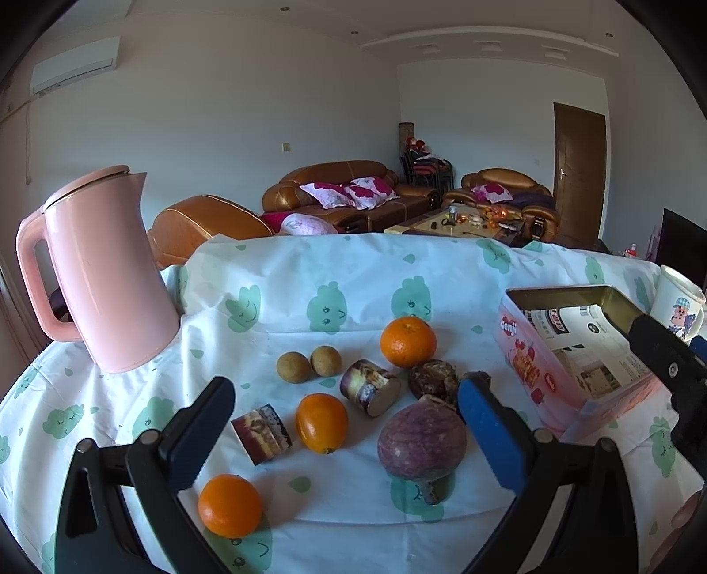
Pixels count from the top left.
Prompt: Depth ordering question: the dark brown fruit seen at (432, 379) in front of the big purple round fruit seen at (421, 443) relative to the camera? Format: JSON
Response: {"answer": false}

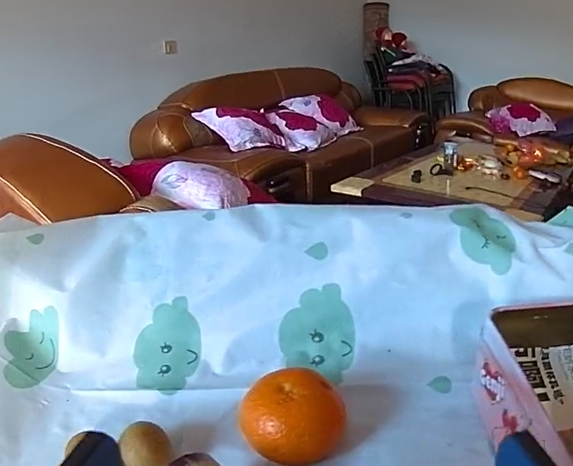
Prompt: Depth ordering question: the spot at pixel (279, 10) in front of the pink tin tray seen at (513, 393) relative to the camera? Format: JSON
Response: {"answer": false}

